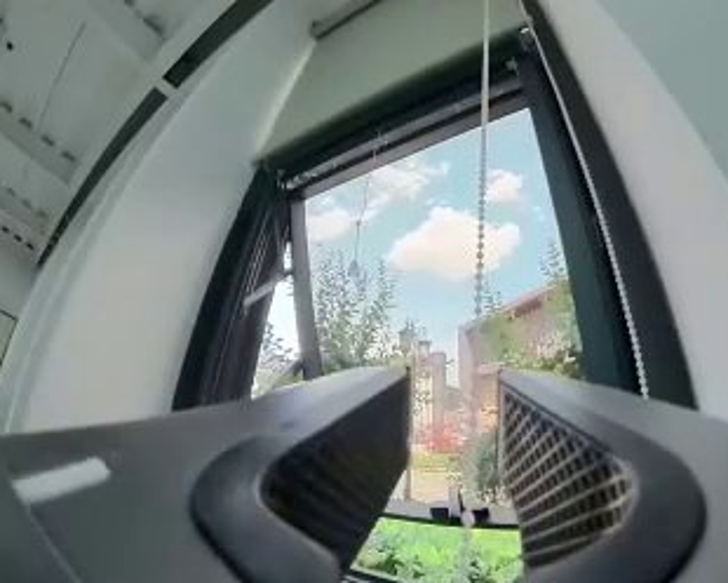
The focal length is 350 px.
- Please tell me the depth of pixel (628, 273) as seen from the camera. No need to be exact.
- 25 centimetres.
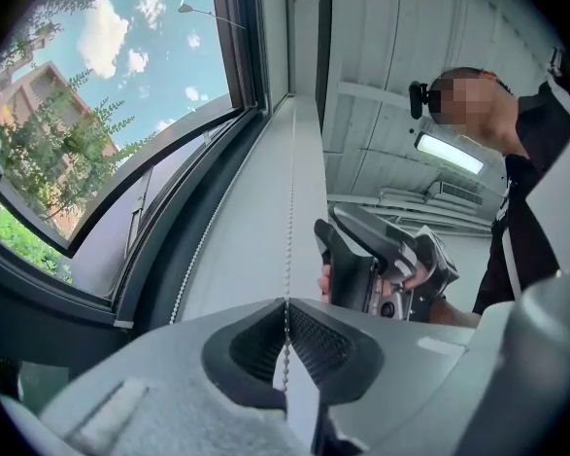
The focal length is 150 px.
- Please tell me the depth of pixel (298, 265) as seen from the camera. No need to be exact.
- 22 centimetres.
